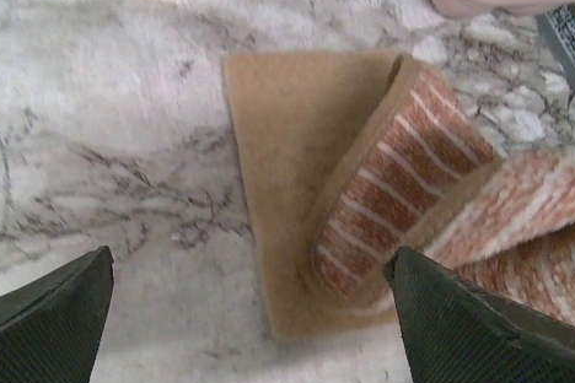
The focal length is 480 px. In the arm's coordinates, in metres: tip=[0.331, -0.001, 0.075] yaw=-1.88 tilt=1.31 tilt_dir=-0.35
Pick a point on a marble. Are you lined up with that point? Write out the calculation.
Marble: at (48, 122)
Going straight down, the gripper lands at: (221, 311)
Error right in the picture: about -0.087 m
Error up in the picture: about 0.087 m
Picture right, in the arm's axes = (cos(yaw), sin(yaw)) = (cos(-1.88), sin(-1.88)) = (-0.304, -0.953)
Picture up, in the arm's axes = (-sin(yaw), cos(yaw)) = (0.953, -0.304)
Move = error right * picture right + error up * picture up = -0.087 * (-0.304, -0.953) + 0.087 * (0.953, -0.304) = (0.109, 0.056) m
New position = tip + move = (0.331, -0.001) + (0.109, 0.056) = (0.440, 0.055) m
Distance to move = sqrt(0.109^2 + 0.056^2) = 0.123 m
Lined up (within 0.02 m)? 0.123 >= 0.02, so no
